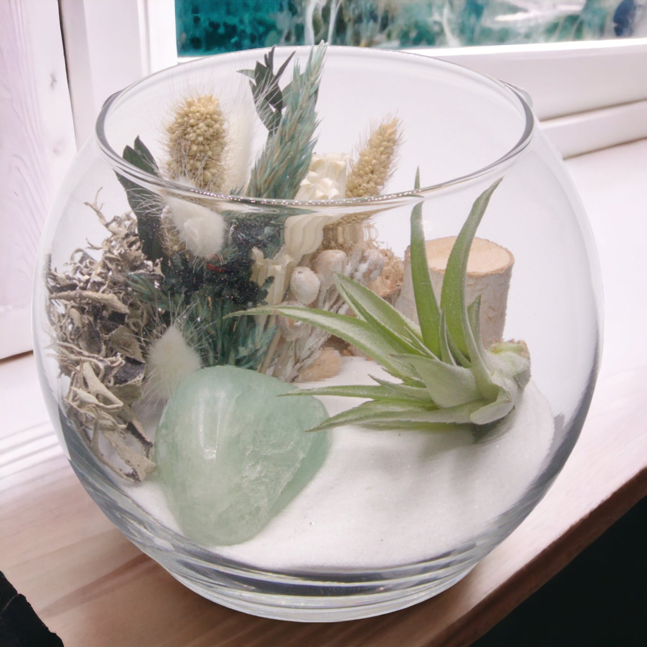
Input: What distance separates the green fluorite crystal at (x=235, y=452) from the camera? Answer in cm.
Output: Approximately 26 cm
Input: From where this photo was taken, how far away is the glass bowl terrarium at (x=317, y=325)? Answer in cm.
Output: Approximately 26 cm
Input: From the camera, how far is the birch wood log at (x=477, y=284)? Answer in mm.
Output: Approximately 278 mm
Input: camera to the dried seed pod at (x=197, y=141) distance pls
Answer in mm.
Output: Approximately 299 mm
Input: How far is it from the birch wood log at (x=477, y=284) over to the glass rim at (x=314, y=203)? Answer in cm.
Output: Approximately 6 cm
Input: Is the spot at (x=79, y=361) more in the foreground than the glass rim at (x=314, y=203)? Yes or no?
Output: No
